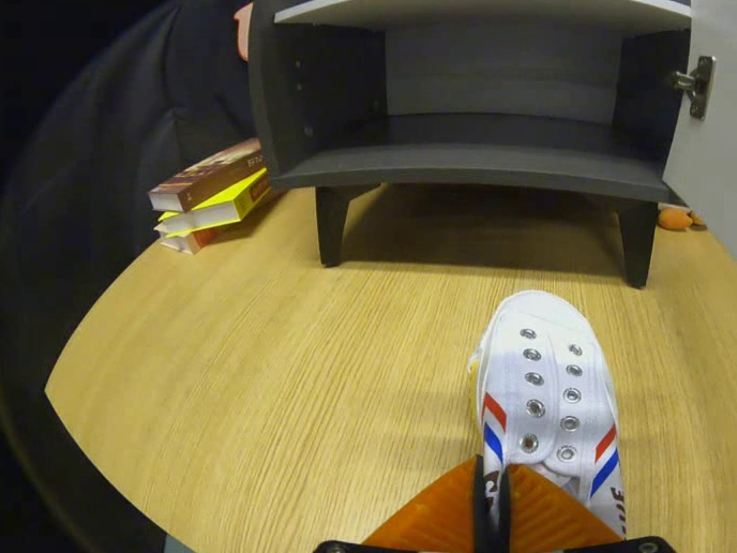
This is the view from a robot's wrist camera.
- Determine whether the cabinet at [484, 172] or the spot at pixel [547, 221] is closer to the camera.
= cabinet at [484, 172]
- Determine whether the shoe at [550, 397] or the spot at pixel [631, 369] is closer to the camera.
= shoe at [550, 397]
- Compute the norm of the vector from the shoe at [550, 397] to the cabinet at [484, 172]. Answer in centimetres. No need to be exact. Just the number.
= 19
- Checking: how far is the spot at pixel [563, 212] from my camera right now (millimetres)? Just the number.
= 384
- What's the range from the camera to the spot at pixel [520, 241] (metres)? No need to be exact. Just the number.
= 0.35
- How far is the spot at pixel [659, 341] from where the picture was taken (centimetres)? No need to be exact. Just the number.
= 20
